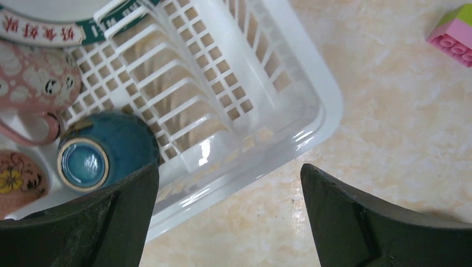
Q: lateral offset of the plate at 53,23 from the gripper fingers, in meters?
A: left: 0.19 m
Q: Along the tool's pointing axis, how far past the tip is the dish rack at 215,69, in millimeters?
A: 186 mm
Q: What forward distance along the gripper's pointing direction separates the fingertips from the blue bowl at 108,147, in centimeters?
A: 8 cm
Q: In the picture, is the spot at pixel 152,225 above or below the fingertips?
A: below
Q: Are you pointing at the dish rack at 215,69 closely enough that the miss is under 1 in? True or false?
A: false
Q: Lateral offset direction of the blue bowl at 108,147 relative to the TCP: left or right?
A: left
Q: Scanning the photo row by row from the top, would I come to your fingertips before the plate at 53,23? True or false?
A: false
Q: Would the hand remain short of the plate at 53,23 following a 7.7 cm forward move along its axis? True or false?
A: true
